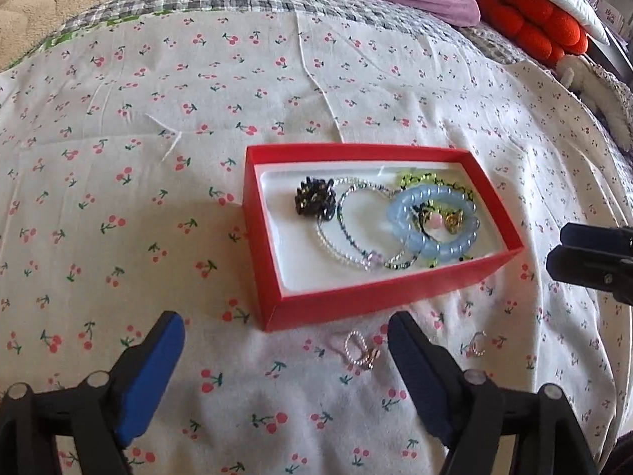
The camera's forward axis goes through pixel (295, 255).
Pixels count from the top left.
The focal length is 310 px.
[request] Taking the camera as the origin, where is the black hair clip? Express it as x, y, z in mm along x right, y down, z forward.
[reply] [17, -20, 167]
